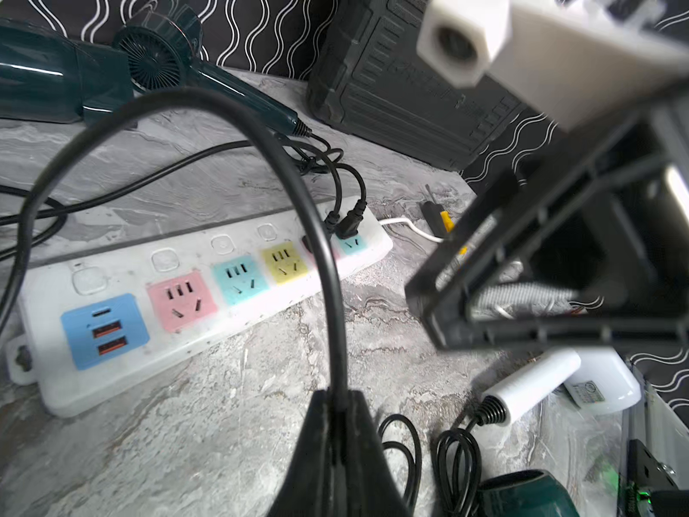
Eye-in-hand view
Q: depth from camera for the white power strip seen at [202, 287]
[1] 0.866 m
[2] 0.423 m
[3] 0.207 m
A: [3]
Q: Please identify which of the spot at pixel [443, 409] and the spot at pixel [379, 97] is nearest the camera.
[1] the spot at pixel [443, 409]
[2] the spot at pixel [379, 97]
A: [1]
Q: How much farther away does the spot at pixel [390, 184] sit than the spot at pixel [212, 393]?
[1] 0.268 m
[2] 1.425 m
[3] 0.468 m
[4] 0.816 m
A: [1]
